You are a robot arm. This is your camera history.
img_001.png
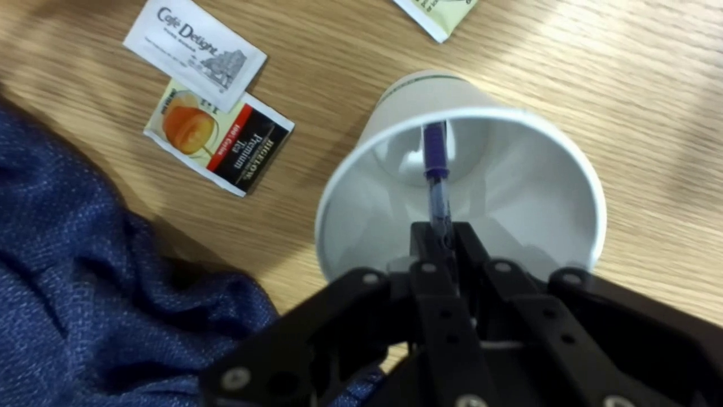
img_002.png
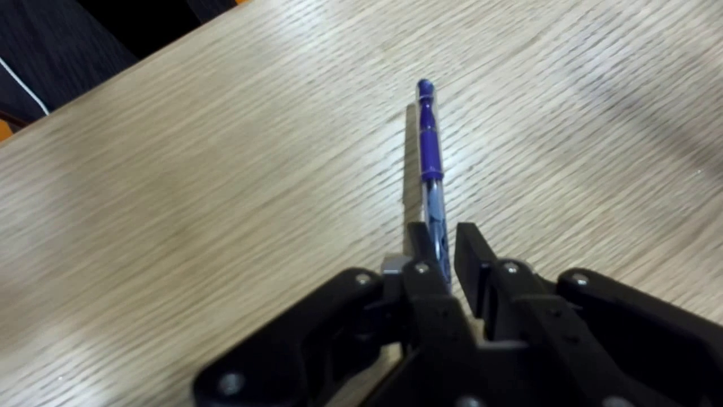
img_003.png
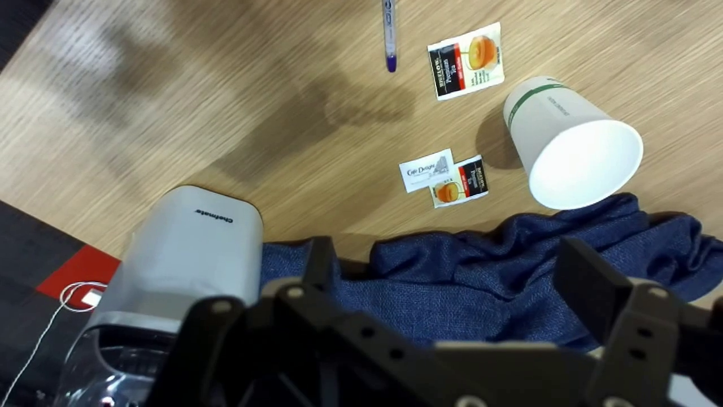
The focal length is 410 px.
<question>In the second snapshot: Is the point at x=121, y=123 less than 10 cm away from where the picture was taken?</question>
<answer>No</answer>
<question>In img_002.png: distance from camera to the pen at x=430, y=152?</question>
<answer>Approximately 18.2 cm</answer>
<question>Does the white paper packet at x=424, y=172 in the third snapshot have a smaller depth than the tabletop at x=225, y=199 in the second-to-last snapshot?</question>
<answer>No</answer>
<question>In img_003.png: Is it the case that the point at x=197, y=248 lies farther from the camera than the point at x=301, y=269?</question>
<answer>No</answer>
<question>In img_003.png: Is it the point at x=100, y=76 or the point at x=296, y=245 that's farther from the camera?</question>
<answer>The point at x=296, y=245</answer>
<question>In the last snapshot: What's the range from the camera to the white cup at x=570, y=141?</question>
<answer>Approximately 31.6 cm</answer>
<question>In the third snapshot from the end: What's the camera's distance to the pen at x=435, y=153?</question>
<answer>Approximately 16.7 cm</answer>
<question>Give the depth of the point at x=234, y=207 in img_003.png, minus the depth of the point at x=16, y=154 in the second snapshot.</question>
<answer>23.4 cm</answer>
